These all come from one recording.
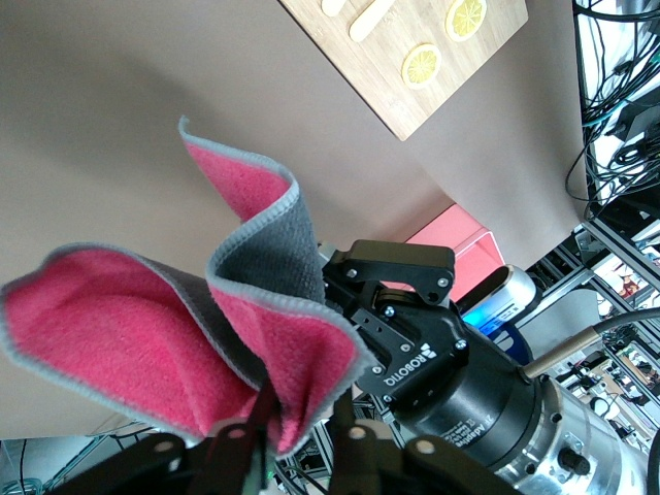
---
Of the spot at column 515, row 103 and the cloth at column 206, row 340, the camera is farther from the spot at column 515, row 103.
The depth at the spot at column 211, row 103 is 46.3 cm.
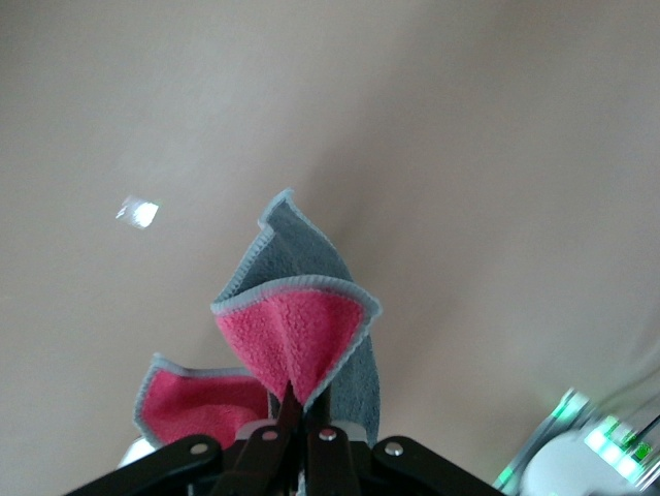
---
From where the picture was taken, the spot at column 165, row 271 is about 44.4 cm away.
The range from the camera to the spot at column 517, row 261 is 53.4 cm.
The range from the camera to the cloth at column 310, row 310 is 14.7 cm.
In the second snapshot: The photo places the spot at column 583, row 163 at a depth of 52.1 cm.
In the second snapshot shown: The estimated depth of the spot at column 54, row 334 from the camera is 43.4 cm.
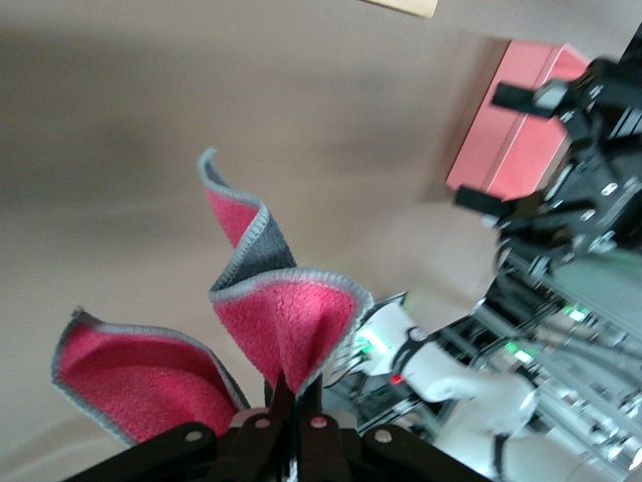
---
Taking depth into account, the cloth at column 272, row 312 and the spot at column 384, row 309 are 87.7 cm apart.
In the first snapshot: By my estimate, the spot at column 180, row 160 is 49.7 cm from the camera.
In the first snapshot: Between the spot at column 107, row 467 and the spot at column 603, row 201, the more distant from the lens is the spot at column 603, row 201.
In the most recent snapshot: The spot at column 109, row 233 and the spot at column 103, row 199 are 4.6 cm apart.
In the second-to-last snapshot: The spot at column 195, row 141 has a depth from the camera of 42.0 cm.
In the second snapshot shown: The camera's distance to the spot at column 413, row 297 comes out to 51.4 cm.
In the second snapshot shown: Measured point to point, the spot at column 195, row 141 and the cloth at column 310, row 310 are 33.5 cm apart.
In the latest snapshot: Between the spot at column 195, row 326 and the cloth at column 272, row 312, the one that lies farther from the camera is the spot at column 195, row 326.
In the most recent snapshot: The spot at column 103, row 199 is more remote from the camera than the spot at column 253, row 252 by 26.8 cm.
